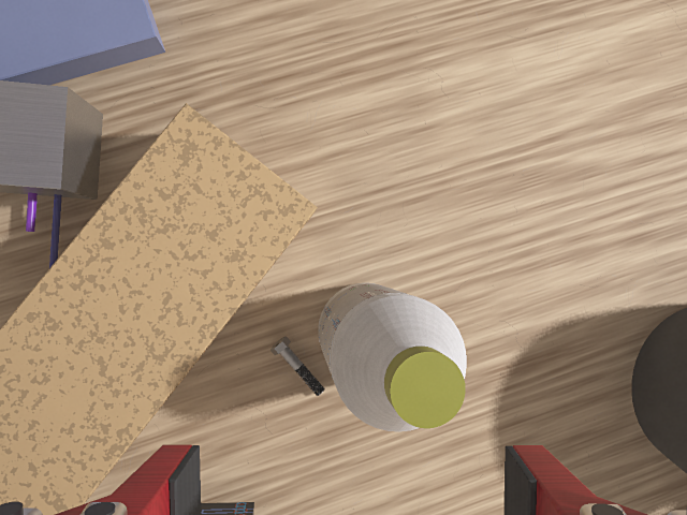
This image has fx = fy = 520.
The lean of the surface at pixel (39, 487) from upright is 90 degrees.
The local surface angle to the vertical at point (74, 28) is 90 degrees.
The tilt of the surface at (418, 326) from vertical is 32 degrees.
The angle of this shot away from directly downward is 6 degrees.
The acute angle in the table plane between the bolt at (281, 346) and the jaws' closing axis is 50 degrees.
